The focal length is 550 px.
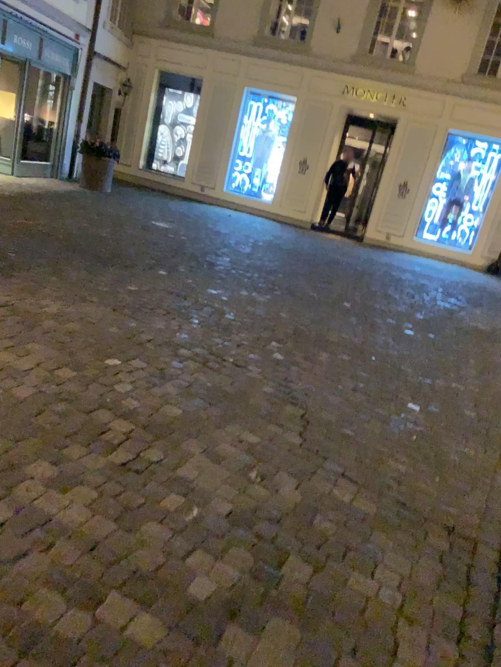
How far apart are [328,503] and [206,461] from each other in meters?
0.54

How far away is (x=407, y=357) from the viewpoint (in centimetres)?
466

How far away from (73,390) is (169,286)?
2349 millimetres

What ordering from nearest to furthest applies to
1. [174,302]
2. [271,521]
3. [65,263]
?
[271,521]
[174,302]
[65,263]

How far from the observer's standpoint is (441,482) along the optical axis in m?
2.67

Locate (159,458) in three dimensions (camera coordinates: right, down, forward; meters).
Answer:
(-0.37, 0.55, 2.30)

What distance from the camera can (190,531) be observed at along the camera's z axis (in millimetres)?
1909

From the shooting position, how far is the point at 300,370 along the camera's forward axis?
3.74 metres

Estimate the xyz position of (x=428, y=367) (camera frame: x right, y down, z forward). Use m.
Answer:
(1.50, 0.35, 4.66)

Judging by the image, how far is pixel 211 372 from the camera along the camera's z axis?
3299 millimetres

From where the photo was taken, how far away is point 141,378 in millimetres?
3006

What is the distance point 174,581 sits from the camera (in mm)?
1681

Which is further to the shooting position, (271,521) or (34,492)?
(271,521)

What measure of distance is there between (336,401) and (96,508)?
1842 mm

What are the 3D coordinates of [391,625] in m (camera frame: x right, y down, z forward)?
(0.45, 0.95, 1.76)

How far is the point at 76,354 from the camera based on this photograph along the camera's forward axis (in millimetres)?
3096

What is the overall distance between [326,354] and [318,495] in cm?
196

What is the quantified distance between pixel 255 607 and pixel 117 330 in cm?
228

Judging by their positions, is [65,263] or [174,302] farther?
[65,263]

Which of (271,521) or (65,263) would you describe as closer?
(271,521)

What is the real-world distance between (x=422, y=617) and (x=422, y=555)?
0.29 metres

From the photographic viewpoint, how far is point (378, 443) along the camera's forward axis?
295 cm

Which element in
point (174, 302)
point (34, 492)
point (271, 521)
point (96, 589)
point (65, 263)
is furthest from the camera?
point (65, 263)
